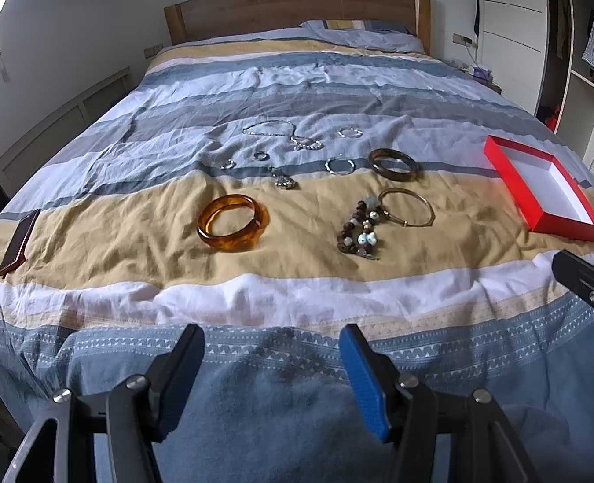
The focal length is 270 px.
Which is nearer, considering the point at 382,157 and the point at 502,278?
the point at 502,278

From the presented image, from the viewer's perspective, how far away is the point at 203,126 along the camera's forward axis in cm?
48.4

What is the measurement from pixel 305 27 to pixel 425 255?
5.940 feet

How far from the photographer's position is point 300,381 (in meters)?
0.157

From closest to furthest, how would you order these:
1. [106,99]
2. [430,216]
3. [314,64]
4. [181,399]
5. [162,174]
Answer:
1. [181,399]
2. [430,216]
3. [162,174]
4. [314,64]
5. [106,99]

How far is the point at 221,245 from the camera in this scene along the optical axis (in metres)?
0.270

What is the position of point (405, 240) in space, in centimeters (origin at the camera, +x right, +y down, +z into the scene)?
(11.0, -0.2, 26.1)

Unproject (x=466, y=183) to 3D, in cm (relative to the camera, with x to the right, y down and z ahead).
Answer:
(24.8, -8.6, 33.2)

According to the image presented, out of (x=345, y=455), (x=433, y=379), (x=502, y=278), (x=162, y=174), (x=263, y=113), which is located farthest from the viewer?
(x=263, y=113)

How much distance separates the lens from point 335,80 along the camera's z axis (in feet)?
2.258

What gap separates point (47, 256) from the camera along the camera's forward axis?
0.272m

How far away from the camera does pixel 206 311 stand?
0.220 m

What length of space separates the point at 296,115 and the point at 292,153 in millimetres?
152

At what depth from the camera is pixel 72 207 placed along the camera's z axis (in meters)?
0.327

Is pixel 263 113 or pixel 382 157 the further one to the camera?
pixel 263 113

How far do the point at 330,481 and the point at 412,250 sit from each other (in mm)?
214

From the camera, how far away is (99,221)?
31.2 cm

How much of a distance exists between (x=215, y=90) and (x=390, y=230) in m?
0.678

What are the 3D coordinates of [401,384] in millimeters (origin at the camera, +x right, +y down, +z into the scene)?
(33, 43, 71)

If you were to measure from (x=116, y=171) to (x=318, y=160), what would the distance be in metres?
0.347

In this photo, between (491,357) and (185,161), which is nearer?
(491,357)

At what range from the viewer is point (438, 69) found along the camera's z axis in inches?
37.24

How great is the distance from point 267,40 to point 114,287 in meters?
1.517
